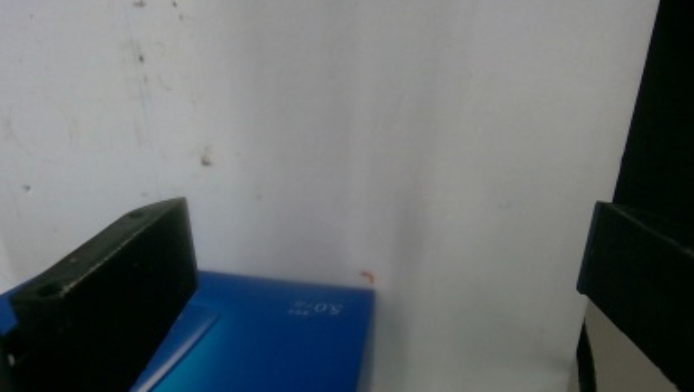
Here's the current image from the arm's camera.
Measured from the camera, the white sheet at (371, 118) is 23.8 cm away.
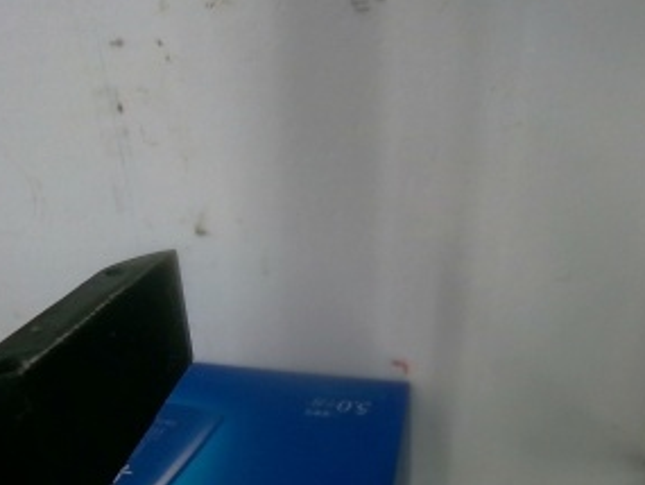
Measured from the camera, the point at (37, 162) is 29.7 cm away.
